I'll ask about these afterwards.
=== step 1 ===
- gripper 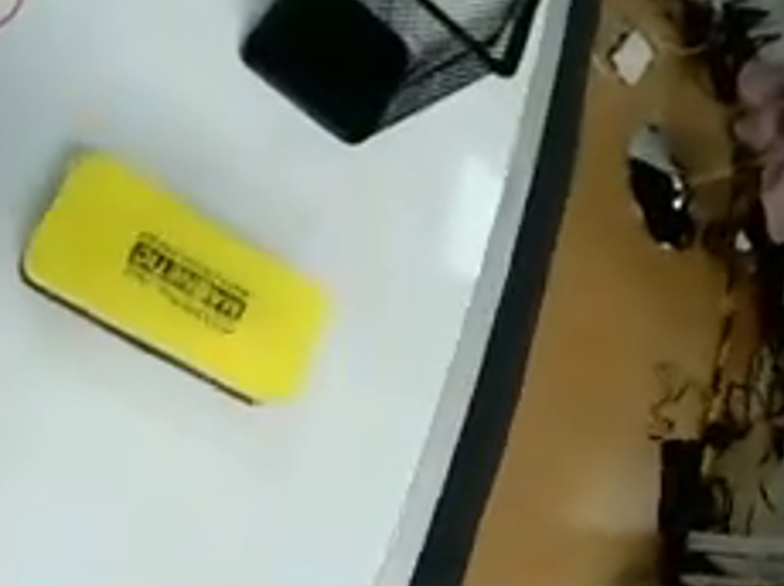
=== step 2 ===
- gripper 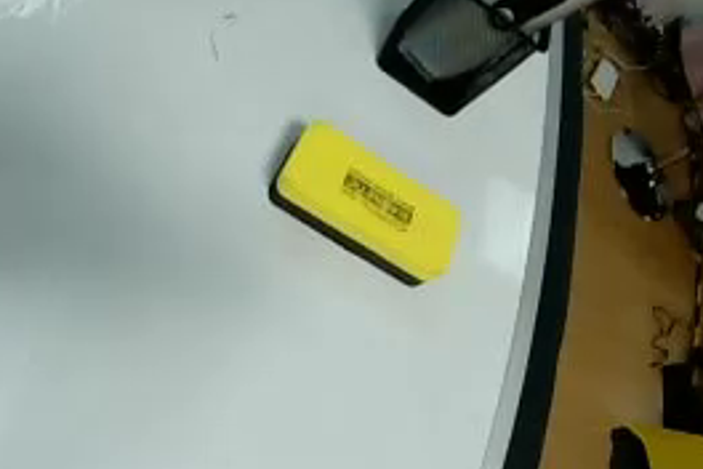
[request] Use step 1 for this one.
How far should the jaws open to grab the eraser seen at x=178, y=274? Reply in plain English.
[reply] About 0.054 m, judging by the image.
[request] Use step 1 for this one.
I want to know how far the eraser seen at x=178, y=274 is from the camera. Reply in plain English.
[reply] It's 0.245 m away.
